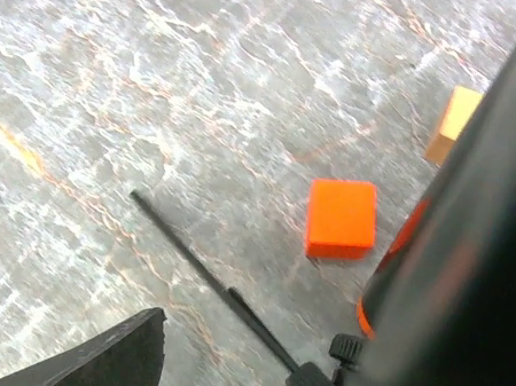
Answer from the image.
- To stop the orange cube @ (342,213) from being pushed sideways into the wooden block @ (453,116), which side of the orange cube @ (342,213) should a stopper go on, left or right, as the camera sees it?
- right
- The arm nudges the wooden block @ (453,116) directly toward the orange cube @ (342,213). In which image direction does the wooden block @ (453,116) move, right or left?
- left
